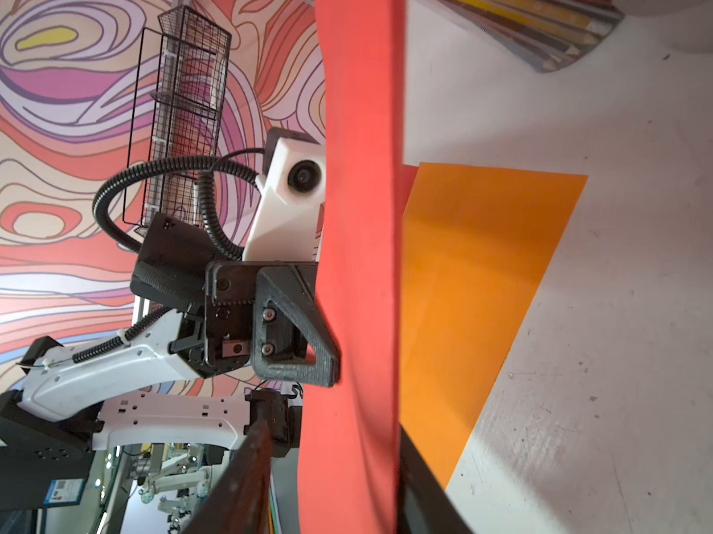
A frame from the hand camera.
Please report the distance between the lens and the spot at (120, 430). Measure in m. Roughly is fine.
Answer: I'd say 0.35 meters.
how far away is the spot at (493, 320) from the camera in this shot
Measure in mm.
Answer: Roughly 277 millimeters from the viewpoint.
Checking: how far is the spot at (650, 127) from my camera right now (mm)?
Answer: I'd estimate 202 millimeters.
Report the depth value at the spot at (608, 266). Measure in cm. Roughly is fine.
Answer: The spot at (608, 266) sits about 21 centimeters away.
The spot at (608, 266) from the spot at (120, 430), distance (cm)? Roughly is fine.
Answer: 52 centimeters or so.
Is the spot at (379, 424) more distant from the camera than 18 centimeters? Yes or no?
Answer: no
